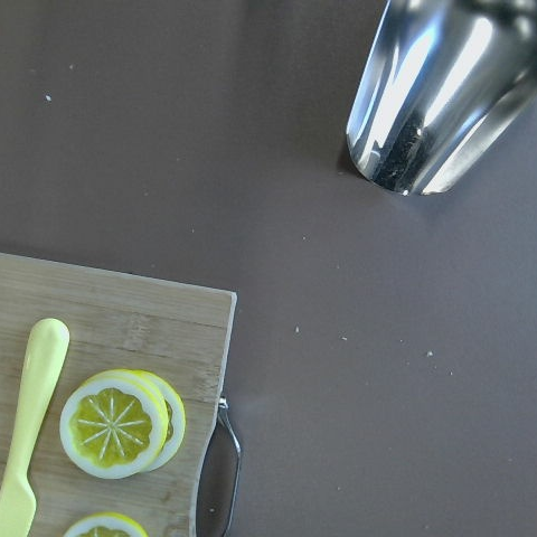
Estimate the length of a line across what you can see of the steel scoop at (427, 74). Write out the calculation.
Actual size ≈ 8.7 cm
Edge pixels: (370, 55), (523, 107)
Apparent size = √((523 − 370)² + (107 − 55)²) = 162 px
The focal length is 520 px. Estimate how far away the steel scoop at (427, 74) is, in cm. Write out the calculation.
Distance = focal length × actual size / apparent size = 520 × 8.7 / 162 = 27.9 cm
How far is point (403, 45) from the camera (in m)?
0.278
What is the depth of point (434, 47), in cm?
28.1
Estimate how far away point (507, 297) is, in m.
0.309
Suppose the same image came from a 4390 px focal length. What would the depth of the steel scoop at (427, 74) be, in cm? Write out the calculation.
Distance = focal length × actual size / apparent size = 4390 × 8.7 / 162 = 235.8 cm
